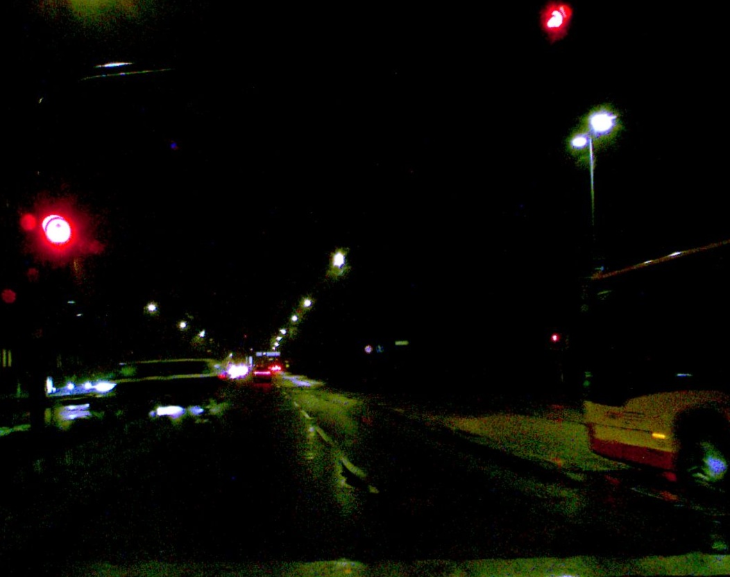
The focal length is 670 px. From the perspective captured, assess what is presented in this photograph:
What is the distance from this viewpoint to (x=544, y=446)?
1269 cm

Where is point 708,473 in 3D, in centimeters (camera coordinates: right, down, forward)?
(364, 199, 775)

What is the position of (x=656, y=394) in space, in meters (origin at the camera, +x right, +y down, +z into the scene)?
(3.47, 1.30, 8.75)

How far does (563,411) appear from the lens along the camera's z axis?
20.1 meters

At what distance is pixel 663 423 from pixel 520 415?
35.2 feet

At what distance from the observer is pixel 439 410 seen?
21.5m

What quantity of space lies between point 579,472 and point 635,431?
99 centimetres

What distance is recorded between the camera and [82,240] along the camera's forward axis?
8457 millimetres

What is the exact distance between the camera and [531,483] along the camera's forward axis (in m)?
8.94

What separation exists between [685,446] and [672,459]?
31cm

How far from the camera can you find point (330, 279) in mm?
58577

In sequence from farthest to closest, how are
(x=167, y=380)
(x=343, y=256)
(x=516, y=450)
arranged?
(x=343, y=256) > (x=167, y=380) > (x=516, y=450)

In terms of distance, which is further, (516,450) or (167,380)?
(167,380)

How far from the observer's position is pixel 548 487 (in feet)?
28.3

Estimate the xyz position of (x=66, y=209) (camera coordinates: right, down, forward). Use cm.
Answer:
(-389, -104, 845)

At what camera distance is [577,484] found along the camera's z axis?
29.5ft

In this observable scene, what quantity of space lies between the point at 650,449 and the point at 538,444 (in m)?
4.44

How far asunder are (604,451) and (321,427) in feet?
25.9

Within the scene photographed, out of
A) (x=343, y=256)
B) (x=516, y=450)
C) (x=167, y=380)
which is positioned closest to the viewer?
(x=516, y=450)

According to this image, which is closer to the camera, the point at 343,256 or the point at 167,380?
the point at 167,380

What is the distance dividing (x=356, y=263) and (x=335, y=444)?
1767 inches

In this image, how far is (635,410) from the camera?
925 cm
